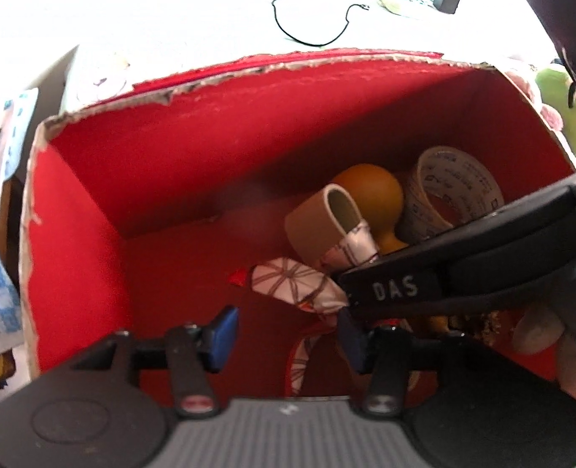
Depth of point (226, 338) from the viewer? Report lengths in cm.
11 cm, roughly.
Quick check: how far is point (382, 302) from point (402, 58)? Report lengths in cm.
approx 14 cm
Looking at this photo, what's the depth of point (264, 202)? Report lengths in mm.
Approximately 244 mm.
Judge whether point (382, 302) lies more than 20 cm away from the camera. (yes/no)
No
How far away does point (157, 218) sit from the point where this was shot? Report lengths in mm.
Roughly 212 mm from the viewpoint.
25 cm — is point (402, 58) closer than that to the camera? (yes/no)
Yes
